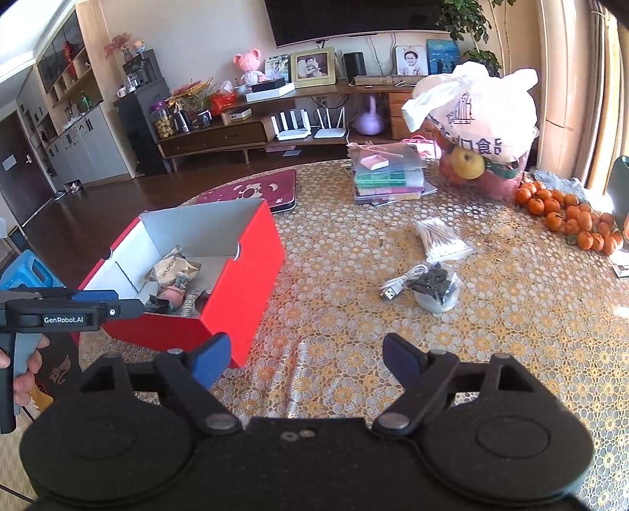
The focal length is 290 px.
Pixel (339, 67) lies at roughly 162.9 centimetres from the camera.
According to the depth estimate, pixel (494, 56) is 103.9 centimetres from the camera.
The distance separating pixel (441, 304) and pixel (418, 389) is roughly 27.5 centimetres.
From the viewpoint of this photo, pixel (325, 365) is 32.4 centimetres away.
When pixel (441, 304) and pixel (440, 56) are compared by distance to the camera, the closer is pixel (441, 304).
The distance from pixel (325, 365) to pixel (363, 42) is 195.3 centimetres.
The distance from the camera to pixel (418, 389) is 6.9 centimetres.
